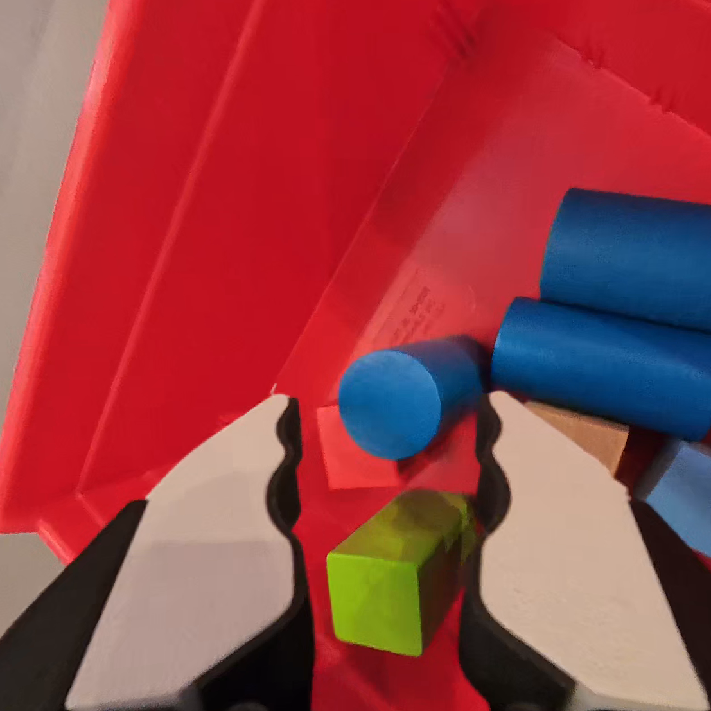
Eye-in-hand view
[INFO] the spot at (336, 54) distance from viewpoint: 145 mm
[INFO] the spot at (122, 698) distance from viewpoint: 57 mm
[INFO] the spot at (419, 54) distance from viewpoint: 166 mm
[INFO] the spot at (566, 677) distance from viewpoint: 56 mm
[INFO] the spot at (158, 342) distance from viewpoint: 162 mm
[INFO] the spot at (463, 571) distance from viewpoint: 169 mm
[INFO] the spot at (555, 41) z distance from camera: 164 mm
